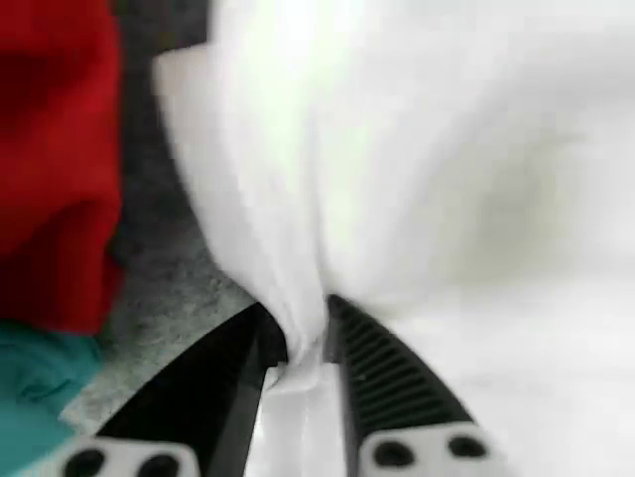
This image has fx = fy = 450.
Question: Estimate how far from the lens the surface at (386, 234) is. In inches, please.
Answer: about 4.7 inches

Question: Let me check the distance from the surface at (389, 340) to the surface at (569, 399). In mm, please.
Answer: about 74 millimetres

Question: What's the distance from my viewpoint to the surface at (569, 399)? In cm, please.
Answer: about 14.0 centimetres

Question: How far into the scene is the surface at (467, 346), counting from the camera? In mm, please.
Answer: about 137 millimetres

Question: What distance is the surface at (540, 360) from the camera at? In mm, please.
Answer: about 139 millimetres

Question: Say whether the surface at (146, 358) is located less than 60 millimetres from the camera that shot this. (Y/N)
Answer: N

